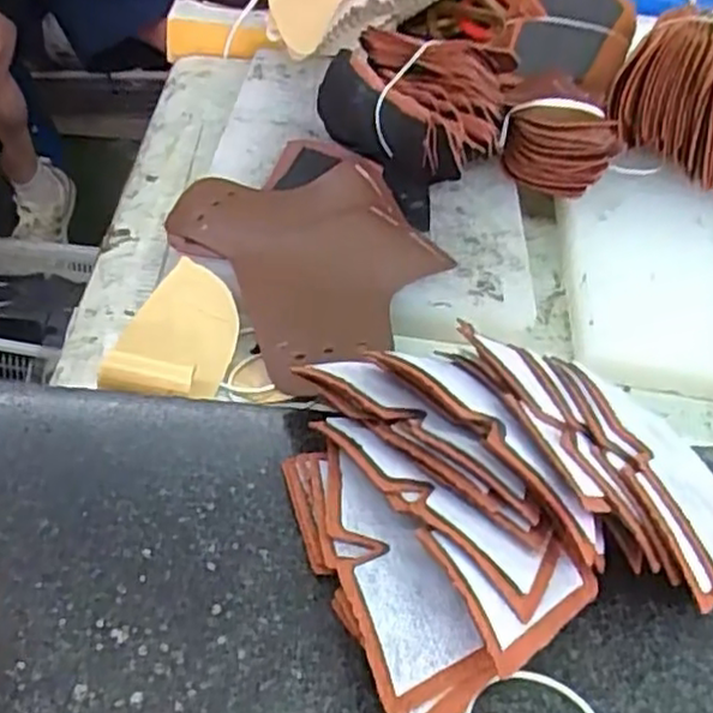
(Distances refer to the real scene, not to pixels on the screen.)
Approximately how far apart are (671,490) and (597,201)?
0.776 feet

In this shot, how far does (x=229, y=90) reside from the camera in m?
0.597

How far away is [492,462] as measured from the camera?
0.938 ft

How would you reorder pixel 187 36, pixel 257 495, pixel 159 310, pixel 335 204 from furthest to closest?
pixel 187 36 > pixel 335 204 > pixel 159 310 > pixel 257 495

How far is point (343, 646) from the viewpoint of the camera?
10.88 inches

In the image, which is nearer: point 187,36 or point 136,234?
point 136,234

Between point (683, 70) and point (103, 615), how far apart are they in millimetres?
439

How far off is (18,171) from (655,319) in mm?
1115

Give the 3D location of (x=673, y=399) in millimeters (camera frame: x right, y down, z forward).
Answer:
(162, 22, 416)

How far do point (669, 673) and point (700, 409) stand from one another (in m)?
0.168

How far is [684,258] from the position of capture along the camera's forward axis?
0.452m

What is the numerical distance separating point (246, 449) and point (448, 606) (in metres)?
0.112

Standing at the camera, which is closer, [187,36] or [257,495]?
[257,495]

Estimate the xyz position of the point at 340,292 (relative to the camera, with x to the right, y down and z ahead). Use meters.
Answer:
(-0.009, -0.035, 0.425)

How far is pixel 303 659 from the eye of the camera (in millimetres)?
271

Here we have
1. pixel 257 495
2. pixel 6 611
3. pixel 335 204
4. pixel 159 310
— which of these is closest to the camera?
pixel 6 611

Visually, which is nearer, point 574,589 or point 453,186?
point 574,589

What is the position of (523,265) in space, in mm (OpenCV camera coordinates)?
(92, -50, 443)

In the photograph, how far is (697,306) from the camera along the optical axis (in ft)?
1.407

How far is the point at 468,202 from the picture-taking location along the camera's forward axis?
488 millimetres

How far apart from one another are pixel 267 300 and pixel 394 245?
0.078 meters

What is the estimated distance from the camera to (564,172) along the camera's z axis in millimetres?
486

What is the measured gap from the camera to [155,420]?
343 millimetres
